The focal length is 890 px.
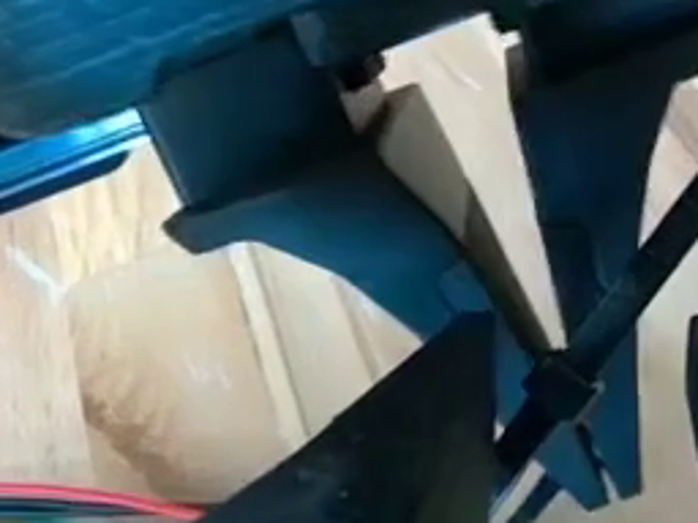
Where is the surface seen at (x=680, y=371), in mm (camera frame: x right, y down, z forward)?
(80, 27, 205)

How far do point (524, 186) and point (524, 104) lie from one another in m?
0.121

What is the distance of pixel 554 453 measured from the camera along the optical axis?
14.9cm

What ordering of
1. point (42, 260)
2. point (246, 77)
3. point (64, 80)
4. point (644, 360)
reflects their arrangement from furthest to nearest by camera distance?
point (42, 260) → point (644, 360) → point (246, 77) → point (64, 80)

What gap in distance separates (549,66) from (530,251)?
0.117m

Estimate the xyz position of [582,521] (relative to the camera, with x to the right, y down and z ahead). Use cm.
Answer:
(5.2, 5.9, 19.6)

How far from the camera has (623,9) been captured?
0.389 feet

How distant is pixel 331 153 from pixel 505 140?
0.137 meters

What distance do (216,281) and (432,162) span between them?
122mm

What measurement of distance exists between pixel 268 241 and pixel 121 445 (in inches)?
5.01

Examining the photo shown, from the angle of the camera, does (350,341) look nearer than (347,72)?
No

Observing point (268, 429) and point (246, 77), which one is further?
point (268, 429)

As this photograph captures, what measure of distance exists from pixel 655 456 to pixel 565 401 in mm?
73

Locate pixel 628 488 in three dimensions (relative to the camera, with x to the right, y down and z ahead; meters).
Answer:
(0.050, 0.041, 0.155)

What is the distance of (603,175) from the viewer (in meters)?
0.128

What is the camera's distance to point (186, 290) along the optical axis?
257 mm

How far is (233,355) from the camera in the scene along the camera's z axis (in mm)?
243

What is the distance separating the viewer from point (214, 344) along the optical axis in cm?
24.6

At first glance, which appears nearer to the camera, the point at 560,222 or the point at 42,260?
the point at 560,222

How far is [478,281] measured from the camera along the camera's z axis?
0.139m

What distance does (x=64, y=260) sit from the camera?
0.900 ft

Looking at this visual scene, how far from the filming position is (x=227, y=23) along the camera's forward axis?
0.073 m

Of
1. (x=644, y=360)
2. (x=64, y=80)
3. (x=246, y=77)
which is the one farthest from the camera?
(x=644, y=360)
